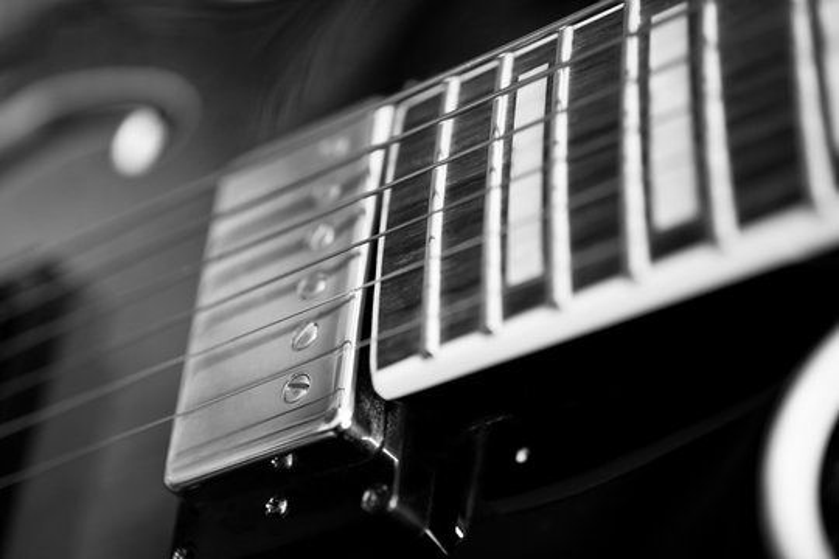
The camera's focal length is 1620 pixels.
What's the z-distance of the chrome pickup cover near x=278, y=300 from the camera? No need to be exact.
Relative to the camera, the chrome pickup cover near x=278, y=300 sits at a depth of 33cm.
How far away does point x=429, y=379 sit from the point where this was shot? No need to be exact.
The depth of point x=429, y=379 is 29cm.
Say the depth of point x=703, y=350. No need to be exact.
The distance between the lens and point x=703, y=350 is 28cm.
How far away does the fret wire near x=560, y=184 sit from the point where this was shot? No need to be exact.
The fret wire near x=560, y=184 lies at roughly 28cm from the camera.
